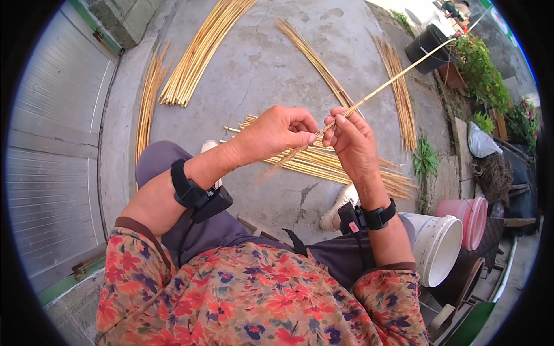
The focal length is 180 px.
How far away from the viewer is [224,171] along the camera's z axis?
0.725ft

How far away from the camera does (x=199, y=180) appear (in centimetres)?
21.1

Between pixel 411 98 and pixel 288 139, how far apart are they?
1137 millimetres

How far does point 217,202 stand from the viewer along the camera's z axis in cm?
25.1

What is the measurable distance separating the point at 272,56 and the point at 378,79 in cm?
62.4

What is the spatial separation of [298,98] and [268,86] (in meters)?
0.142

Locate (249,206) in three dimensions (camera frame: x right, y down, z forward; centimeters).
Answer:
(-11.0, 13.8, 68.7)

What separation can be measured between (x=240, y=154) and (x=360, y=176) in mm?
184

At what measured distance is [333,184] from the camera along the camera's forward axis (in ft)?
2.400

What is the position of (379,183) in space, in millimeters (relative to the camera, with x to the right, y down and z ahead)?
(161, 19, 249)

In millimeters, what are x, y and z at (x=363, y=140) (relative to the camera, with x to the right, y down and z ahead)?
(128, -47, 239)

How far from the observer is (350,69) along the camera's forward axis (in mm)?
780

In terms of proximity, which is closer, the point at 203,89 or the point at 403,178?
the point at 203,89

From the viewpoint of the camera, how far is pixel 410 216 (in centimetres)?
63.7

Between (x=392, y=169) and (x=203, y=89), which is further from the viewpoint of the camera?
(x=392, y=169)

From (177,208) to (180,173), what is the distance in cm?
5.0

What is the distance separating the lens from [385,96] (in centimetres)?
78.1

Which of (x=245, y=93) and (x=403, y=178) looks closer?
(x=245, y=93)

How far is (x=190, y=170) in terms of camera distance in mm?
205

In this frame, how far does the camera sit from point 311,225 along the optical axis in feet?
2.327

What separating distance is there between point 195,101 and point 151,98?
236 mm
